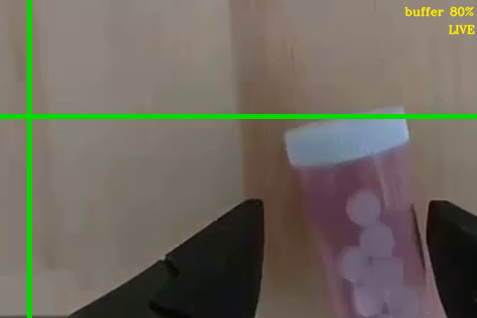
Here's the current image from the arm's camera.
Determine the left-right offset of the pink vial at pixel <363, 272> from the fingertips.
Close to 2 mm right.
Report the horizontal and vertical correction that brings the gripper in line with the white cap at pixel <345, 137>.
The offset is 3 mm left and 18 mm up.
